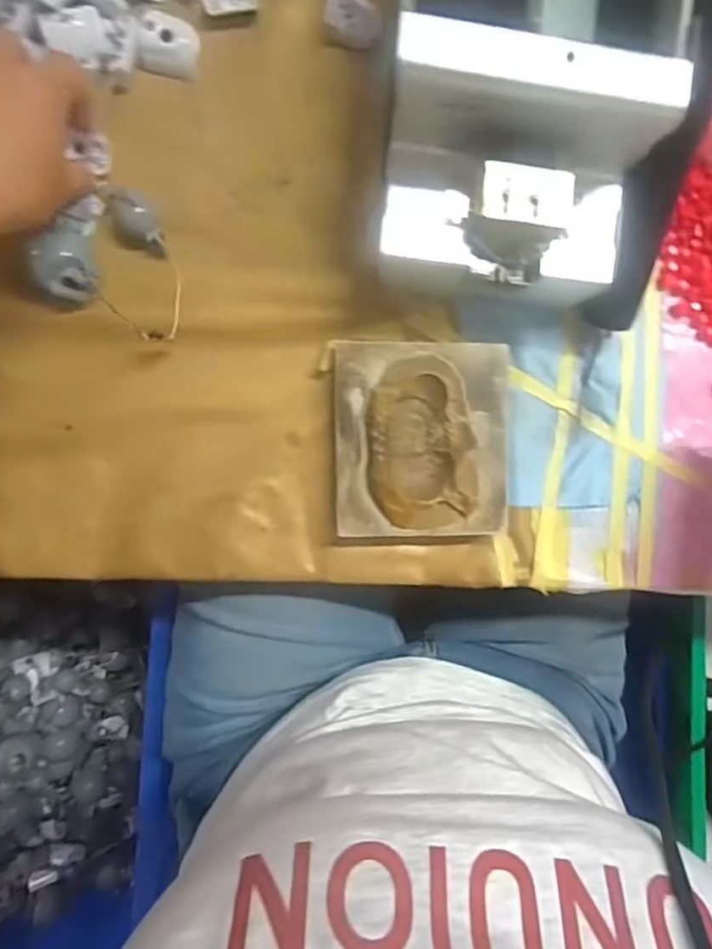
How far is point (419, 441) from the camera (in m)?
0.370
